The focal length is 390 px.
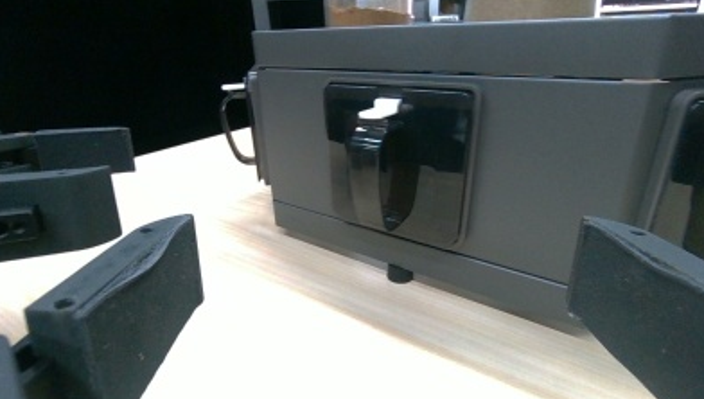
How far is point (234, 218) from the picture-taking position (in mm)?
316

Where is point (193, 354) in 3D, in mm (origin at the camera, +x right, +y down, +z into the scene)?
(-75, 73, 181)

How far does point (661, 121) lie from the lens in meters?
0.14

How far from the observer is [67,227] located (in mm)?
120

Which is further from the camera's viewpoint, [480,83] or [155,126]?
[155,126]

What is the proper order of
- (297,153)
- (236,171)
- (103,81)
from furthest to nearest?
(103,81) > (236,171) > (297,153)

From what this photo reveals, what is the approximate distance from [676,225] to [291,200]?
0.21 m

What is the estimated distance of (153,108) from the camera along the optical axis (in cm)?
136.3

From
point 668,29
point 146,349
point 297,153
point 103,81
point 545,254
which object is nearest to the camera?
point 146,349

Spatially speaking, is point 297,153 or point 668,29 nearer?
point 668,29

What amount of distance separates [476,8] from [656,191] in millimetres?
131

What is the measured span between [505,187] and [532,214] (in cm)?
1.7

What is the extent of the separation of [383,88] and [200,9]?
4.986 ft

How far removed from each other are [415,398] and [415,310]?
56 millimetres

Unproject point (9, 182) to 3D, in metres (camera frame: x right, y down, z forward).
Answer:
(-0.100, -0.005, 0.112)

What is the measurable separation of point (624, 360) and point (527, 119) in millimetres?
106

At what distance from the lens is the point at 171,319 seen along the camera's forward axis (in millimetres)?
81

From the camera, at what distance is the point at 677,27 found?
128 millimetres

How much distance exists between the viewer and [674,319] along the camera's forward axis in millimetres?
71

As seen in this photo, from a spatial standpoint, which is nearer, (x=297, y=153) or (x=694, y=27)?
(x=694, y=27)

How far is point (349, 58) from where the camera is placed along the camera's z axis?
202 millimetres

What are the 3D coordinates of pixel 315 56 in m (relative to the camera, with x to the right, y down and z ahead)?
(-0.020, -0.078, 0.214)

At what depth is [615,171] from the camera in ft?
0.49
